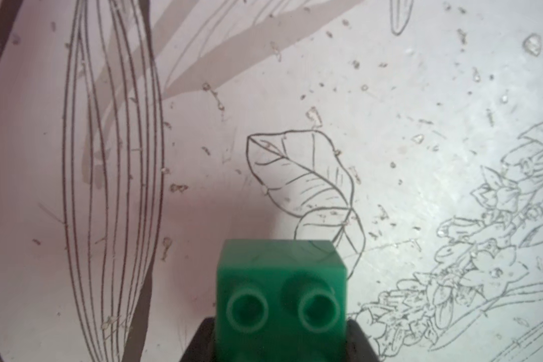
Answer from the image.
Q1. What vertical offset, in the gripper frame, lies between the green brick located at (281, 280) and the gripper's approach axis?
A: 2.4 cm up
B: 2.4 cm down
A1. A

